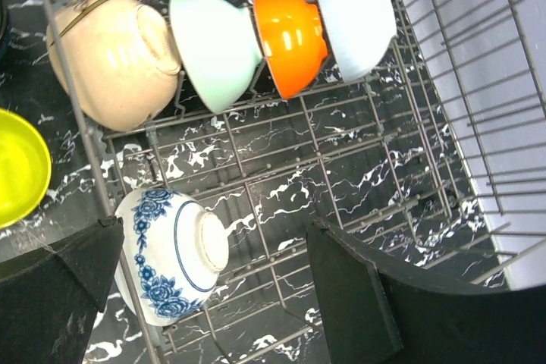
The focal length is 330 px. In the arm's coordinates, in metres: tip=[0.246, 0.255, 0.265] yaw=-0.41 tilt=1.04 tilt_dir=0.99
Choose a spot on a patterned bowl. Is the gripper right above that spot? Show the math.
Patterned bowl: at (176, 244)
Going straight down, the gripper lands at: (177, 227)
Offset right in the picture ≈ -0.001 m
Offset up in the picture ≈ -0.011 m
Picture right, in the arm's axes = (cos(yaw), sin(yaw)) = (cos(-0.41), sin(-0.41)) = (0.917, -0.399)
Picture up, in the arm's axes = (-sin(yaw), cos(yaw)) = (0.399, 0.917)
Move = offset right × picture right + offset up × picture up = -0.001 × (0.917, -0.399) + (-0.011) × (0.399, 0.917) = (-0.005, -0.010) m
Target = tip + move = (0.246, 0.255) + (-0.005, -0.010) = (0.241, 0.245) m
Distance to move = √((-0.005)² + (-0.010)²) = 0.011 m
Lined up (within 0.02 m)? 0.011 < 0.02, so yes
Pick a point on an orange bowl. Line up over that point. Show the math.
Orange bowl: at (288, 18)
Going straight down, the gripper lands at: (177, 227)
Offset right in the picture ≈ 0.107 m
Offset up in the picture ≈ 0.203 m
Picture right, in the arm's axes = (cos(yaw), sin(yaw)) = (cos(-0.41), sin(-0.41)) = (0.917, -0.399)
Picture up, in the arm's axes = (-sin(yaw), cos(yaw)) = (0.399, 0.917)
Move = offset right × picture right + offset up × picture up = 0.107 × (0.917, -0.399) + 0.203 × (0.399, 0.917) = (0.179, 0.143) m
Target = tip + move = (0.246, 0.255) + (0.179, 0.143) = (0.425, 0.398) m
Distance to move = √(0.179² + 0.143²) = 0.229 m
Lined up to begin with (within 0.02 m)? 0.229 ≥ 0.02, so no
